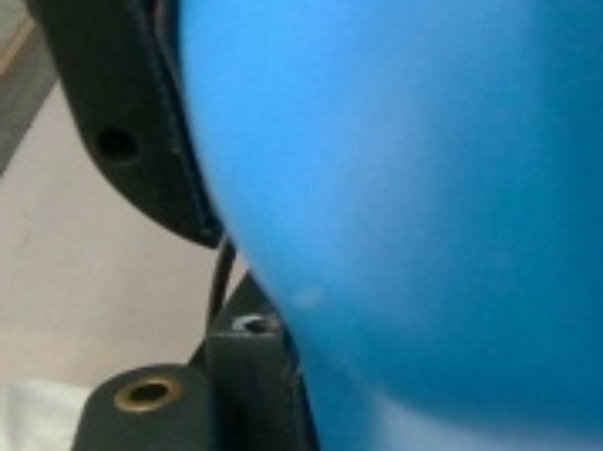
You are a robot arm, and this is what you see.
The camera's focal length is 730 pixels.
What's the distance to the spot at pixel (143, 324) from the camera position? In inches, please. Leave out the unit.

45.6

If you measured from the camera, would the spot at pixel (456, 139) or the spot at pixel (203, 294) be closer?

spot at pixel (456, 139)

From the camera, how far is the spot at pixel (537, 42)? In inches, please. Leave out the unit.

1.6

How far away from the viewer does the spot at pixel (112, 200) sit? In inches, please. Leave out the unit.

52.8

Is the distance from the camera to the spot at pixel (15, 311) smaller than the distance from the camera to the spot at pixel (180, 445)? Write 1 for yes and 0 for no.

0

